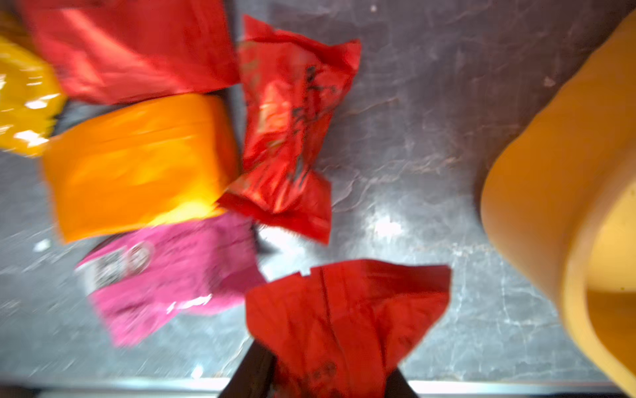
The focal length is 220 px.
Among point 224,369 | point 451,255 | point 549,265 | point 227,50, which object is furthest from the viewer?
point 224,369

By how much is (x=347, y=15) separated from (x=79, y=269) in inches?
7.69

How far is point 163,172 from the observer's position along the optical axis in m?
0.11

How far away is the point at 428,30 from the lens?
0.11 m

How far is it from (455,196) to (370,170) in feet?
0.17

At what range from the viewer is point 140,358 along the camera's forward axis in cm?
17.8

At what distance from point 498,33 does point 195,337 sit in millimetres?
258

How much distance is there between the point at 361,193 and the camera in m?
0.13

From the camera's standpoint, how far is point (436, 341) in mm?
157

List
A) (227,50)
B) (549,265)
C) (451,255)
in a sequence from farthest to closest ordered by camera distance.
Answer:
(451,255), (227,50), (549,265)

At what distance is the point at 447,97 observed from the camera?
11.8 centimetres

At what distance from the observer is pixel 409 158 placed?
127 mm

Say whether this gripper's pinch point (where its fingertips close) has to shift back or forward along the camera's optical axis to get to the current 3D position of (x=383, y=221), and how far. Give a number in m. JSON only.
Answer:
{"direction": "forward", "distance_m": 0.042}

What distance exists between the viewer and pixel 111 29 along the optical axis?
0.09 metres

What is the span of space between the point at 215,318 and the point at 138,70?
15.1 centimetres

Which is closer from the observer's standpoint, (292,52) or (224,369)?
(292,52)

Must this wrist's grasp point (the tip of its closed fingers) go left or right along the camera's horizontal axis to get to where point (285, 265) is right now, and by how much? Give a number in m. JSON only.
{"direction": "left", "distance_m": 0.020}

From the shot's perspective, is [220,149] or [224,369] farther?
[224,369]

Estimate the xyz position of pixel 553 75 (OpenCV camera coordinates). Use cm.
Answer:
(12.1, -5.7, 11.2)

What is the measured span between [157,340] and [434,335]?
0.21m

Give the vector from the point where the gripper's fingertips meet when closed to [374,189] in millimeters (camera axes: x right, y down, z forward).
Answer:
(35, -54, 38)

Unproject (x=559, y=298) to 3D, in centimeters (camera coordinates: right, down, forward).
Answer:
(8.0, 3.1, 7.2)

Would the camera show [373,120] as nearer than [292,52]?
No

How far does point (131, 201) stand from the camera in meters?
0.11

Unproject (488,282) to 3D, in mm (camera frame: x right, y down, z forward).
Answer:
(112, 51, 143)

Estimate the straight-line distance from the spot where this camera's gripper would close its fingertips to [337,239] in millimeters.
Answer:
55

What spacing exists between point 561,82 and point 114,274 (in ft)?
0.82
